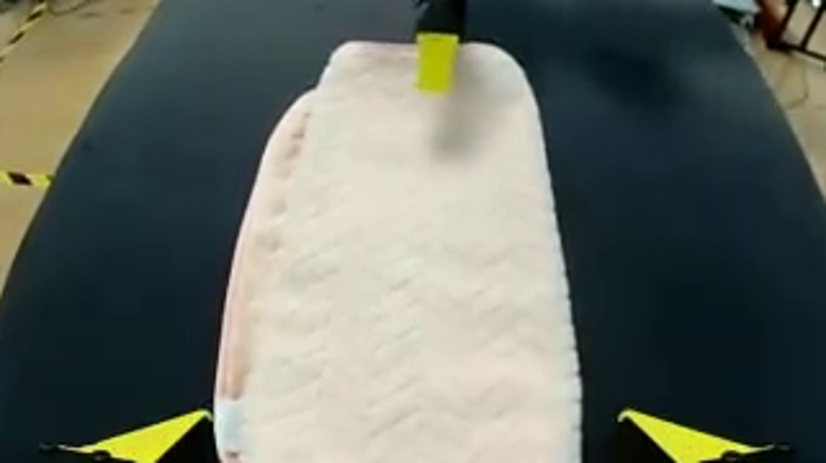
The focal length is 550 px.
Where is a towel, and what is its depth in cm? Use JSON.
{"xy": [400, 369], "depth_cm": 27.9}
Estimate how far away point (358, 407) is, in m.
0.263
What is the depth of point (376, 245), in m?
0.330
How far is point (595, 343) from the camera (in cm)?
32.0
